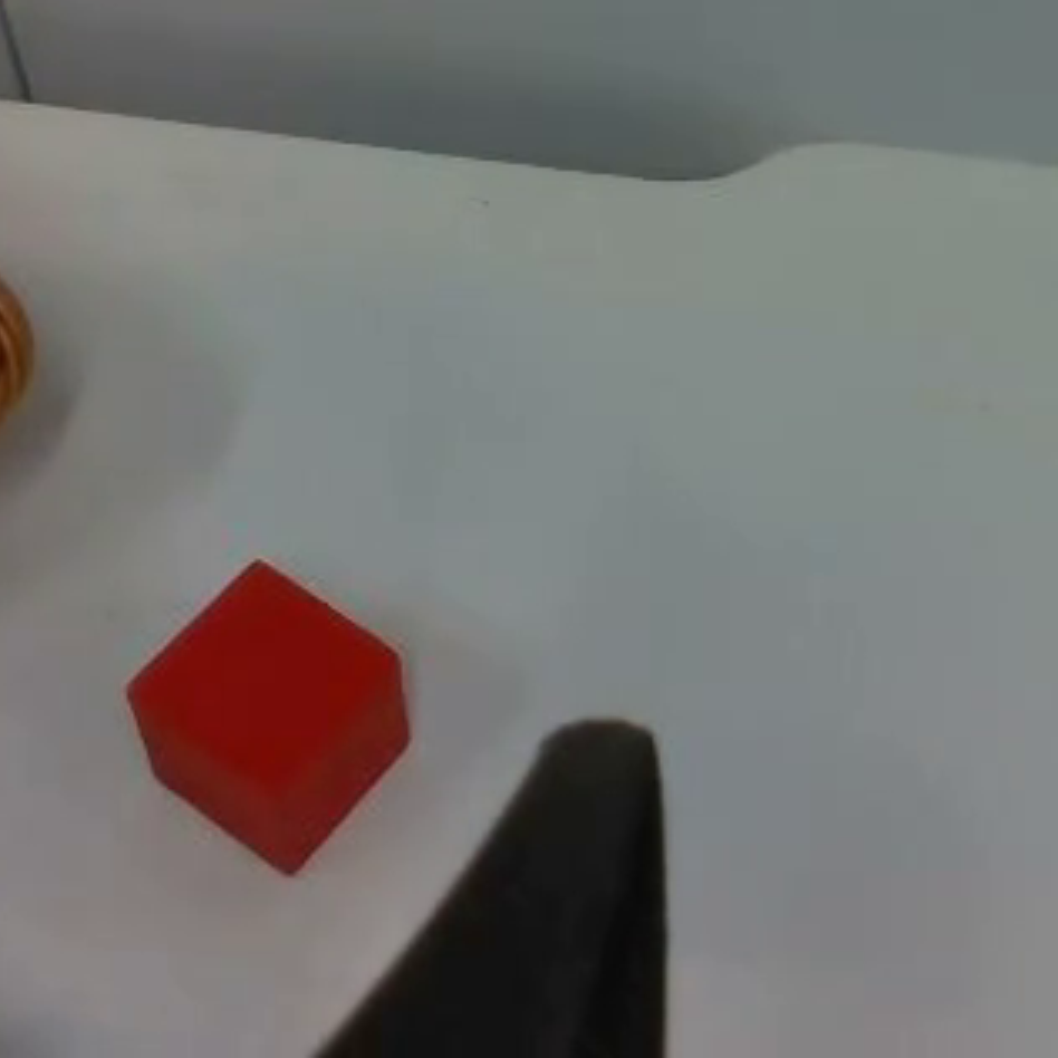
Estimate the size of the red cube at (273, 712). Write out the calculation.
Real span ≈ 6.5 cm
Edges: (181, 630), (364, 793)
Apparent span = √((364 - 181)² + (793 - 630)²) = 245 px
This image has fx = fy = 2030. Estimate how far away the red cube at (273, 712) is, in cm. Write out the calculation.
Distance = focal length × real span / apparent span = 2030 × 6.5 / 245 = 53.9 cm
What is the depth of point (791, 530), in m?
0.612
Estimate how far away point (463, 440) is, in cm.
62.9
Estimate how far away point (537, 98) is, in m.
0.725
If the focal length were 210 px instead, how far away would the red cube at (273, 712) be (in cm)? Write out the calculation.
Distance = focal length × real span / apparent span = 210 × 6.5 / 245 = 5.6 cm
